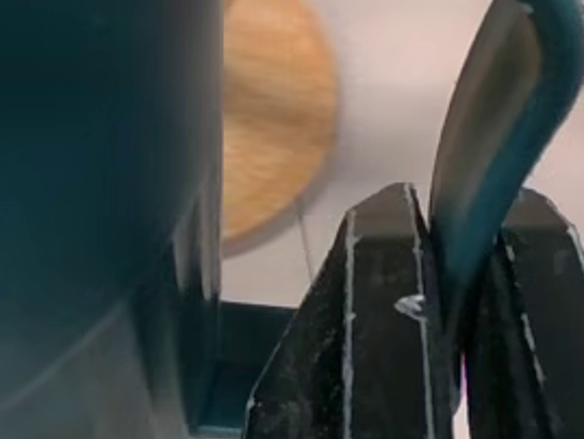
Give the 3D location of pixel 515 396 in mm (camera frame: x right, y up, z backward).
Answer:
(17, -13, -65)

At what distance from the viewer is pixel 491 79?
7.0 centimetres

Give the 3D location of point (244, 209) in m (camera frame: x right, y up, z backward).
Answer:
(-0.015, 0.004, -0.281)

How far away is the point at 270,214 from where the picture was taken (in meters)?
0.28

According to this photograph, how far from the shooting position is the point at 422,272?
73 mm

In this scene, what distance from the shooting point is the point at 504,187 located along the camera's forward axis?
0.07 meters

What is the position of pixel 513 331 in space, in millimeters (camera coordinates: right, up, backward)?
(18, -9, -69)

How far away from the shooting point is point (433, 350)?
6.6 cm

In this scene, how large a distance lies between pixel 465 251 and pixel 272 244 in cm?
21.0

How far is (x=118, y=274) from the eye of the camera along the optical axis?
0.08 metres

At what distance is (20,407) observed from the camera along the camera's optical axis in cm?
7.7

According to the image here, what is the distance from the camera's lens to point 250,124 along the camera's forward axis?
0.933 feet

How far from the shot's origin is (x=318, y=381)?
6.6 cm

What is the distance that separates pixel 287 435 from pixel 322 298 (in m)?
0.01
